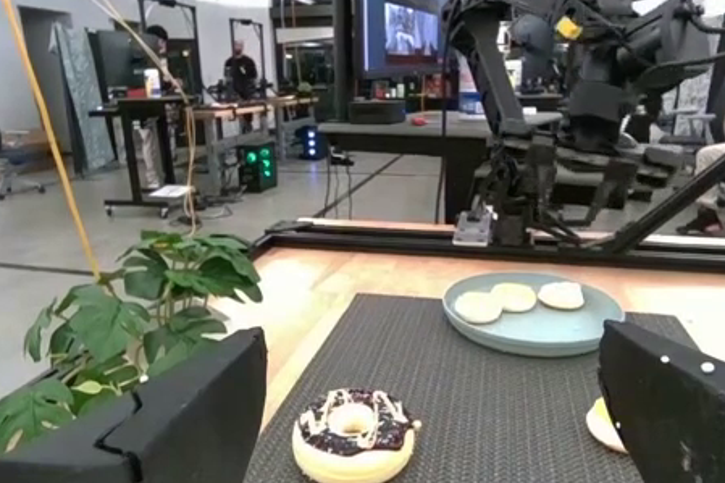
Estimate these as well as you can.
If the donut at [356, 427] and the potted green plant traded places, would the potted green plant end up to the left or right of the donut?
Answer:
Right
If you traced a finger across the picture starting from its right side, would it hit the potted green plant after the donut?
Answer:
Yes
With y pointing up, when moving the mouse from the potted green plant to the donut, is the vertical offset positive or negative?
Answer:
Negative
